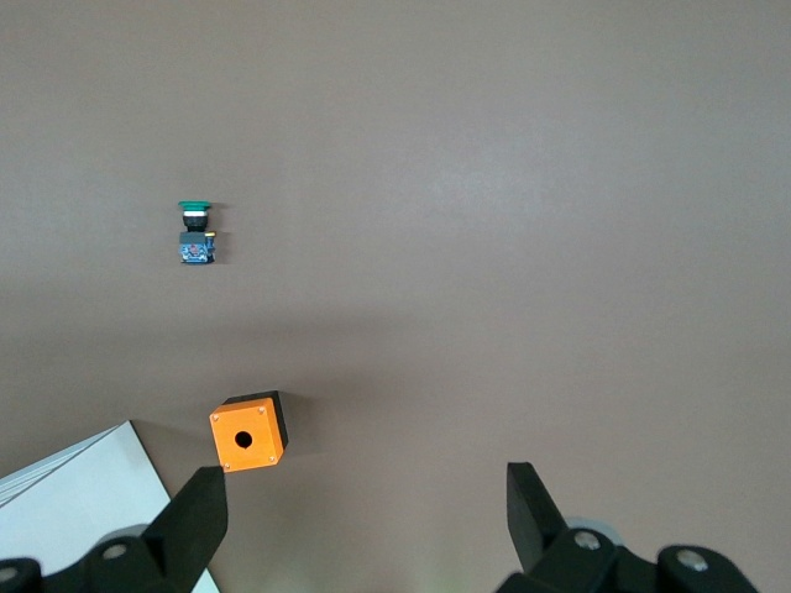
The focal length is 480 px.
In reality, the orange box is 8.7 cm wide.
